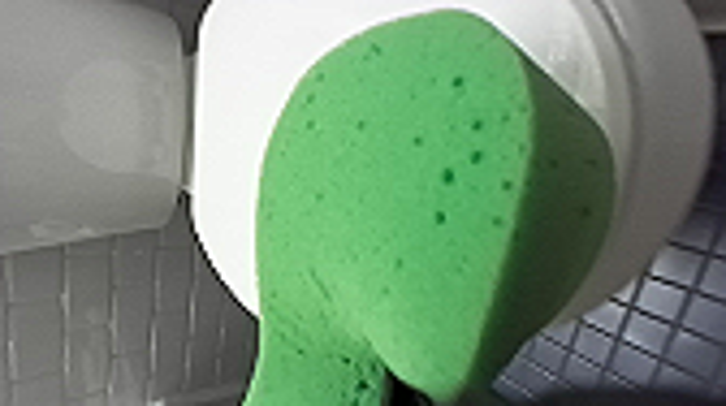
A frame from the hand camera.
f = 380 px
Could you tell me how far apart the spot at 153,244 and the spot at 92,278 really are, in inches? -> 4.7in.
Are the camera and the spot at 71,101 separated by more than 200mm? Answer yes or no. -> Yes.
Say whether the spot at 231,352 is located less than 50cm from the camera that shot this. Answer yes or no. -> No.
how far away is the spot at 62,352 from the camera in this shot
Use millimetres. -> 716mm.
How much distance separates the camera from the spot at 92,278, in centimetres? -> 71.3cm.
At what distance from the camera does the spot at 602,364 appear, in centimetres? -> 54.9cm.
